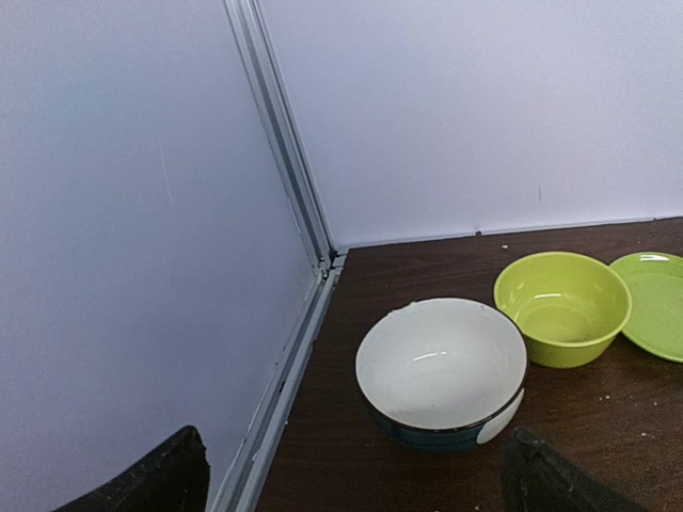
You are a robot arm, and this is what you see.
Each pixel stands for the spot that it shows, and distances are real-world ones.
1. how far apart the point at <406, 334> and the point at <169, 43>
32.3 cm.
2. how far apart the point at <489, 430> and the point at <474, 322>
8.6 cm.
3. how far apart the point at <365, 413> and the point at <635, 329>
24.2 cm.
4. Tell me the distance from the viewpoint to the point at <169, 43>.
25.1 cm.
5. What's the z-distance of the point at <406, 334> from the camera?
26.2 cm.
